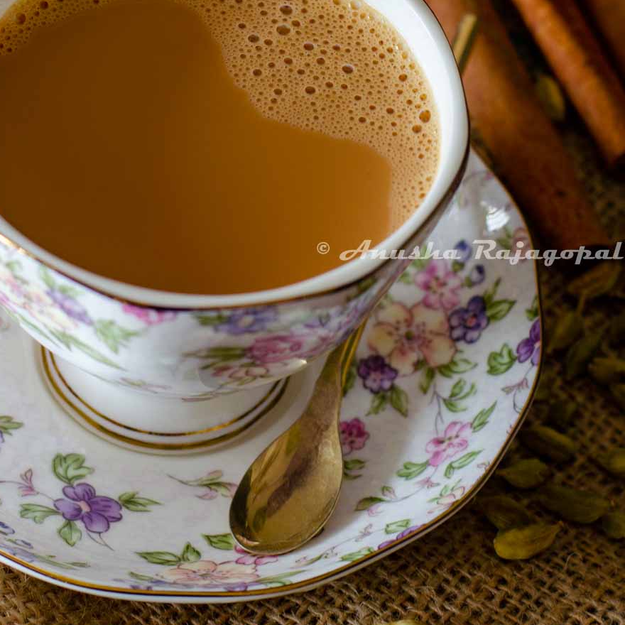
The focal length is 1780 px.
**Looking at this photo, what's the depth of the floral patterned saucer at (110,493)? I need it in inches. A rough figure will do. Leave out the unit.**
13

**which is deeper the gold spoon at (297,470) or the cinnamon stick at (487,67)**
cinnamon stick

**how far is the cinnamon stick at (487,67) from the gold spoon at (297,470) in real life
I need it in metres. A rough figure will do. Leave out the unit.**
0.12

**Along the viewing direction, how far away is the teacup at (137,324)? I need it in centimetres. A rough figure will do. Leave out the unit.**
30

